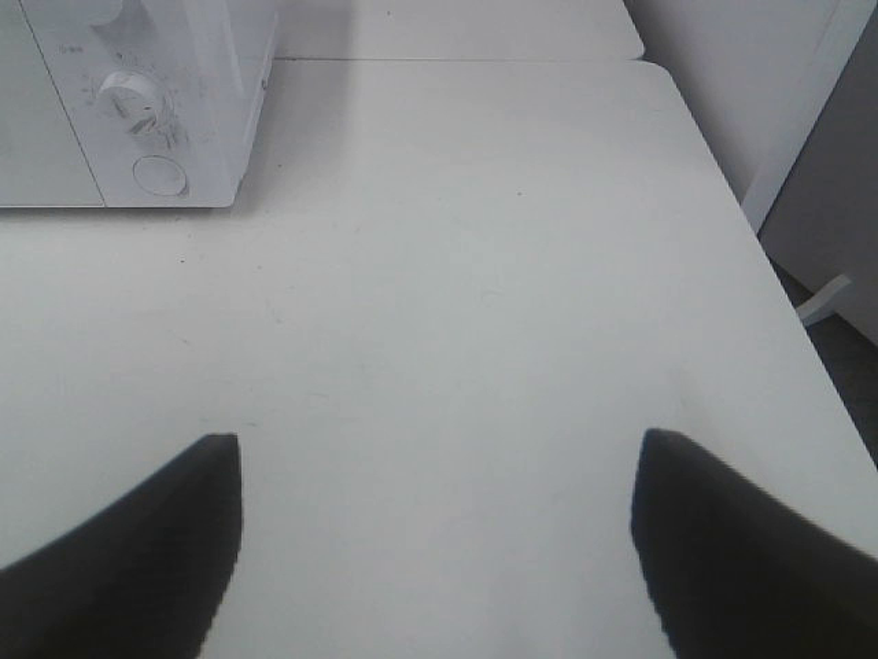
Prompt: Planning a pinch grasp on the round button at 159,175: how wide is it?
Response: 3.5 cm.

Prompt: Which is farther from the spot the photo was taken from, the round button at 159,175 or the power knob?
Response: The round button.

